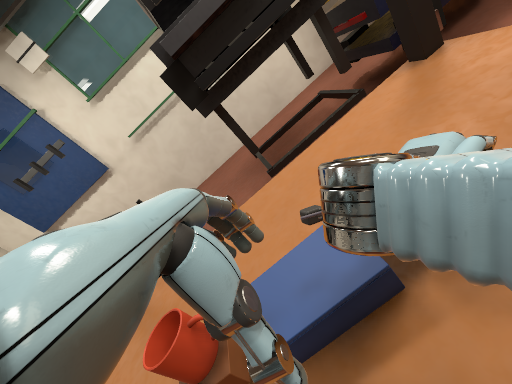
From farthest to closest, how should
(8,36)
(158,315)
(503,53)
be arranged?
(8,36)
(158,315)
(503,53)

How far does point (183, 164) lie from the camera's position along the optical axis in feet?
15.543

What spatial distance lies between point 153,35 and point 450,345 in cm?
494.4

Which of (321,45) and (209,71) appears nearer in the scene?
(209,71)

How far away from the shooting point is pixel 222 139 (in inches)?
184.99

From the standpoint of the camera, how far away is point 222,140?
4707 mm

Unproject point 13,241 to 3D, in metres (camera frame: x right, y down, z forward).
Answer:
(-5.082, 1.037, 4.645)

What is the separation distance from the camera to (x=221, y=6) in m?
1.510

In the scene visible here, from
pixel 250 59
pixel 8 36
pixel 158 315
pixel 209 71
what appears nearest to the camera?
pixel 158 315

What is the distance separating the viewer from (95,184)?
14.875 feet

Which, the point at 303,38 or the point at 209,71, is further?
the point at 303,38

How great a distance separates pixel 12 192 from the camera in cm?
419.7

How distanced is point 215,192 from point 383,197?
3886mm

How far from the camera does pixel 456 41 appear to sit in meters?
0.676

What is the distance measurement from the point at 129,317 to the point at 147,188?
5.255 m

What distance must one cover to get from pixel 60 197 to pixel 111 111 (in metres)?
2.032

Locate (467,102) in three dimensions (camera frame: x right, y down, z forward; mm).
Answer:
(469, -199, 492)

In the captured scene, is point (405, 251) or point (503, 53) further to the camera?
point (503, 53)

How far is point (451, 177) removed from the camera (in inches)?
3.80

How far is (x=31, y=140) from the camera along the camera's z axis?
3936mm

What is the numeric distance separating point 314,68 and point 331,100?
5.588 ft

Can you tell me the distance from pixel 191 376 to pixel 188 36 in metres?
1.808

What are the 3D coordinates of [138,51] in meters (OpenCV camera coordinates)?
(-2.028, -2.425, 3.826)
